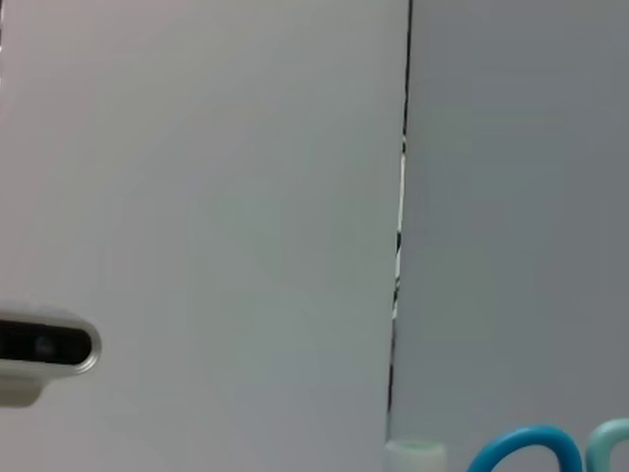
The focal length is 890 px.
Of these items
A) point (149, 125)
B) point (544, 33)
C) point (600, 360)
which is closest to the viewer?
point (600, 360)

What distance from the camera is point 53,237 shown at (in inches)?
31.87

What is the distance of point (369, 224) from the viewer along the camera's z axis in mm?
924

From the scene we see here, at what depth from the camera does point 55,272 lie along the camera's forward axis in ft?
2.657

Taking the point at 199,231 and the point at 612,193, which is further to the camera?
the point at 199,231

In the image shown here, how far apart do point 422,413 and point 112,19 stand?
0.470m

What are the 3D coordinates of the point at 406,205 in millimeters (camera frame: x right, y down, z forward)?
(96, -33, 932)

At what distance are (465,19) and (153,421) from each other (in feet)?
1.573

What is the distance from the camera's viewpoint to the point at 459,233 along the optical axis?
0.835 metres

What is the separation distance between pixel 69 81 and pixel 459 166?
0.359m

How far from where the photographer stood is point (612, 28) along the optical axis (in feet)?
2.180

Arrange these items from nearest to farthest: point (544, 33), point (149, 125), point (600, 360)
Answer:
point (600, 360)
point (544, 33)
point (149, 125)

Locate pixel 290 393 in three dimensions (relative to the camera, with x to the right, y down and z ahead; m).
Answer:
(-0.024, 0.158, 0.893)

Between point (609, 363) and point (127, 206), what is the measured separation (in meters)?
0.448

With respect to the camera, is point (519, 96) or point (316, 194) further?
point (316, 194)

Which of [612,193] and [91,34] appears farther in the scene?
[91,34]

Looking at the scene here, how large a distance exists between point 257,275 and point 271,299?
2.7cm

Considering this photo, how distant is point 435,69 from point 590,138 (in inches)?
9.86

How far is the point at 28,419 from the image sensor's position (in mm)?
803

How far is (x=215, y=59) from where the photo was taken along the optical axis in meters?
0.862

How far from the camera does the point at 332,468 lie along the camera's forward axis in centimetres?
91.0

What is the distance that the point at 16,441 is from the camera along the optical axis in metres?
0.800

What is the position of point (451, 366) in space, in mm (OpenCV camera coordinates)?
(130, 124, 832)
